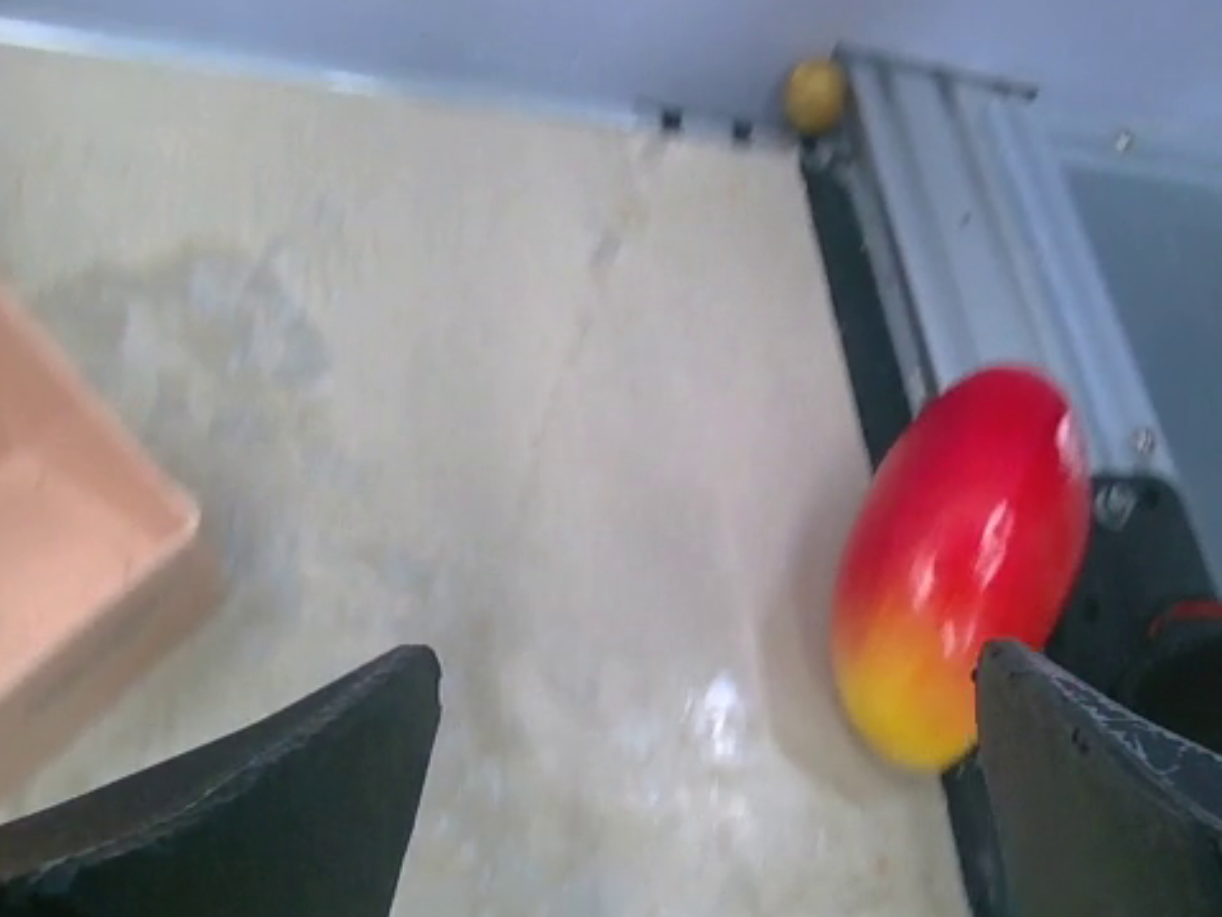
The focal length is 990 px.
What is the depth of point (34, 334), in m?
0.18
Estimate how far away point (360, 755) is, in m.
0.12
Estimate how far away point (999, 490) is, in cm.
25.5
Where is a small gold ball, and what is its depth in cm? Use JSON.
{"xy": [815, 87], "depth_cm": 39.9}
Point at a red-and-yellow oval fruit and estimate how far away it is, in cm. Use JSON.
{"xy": [963, 554], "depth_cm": 24.7}
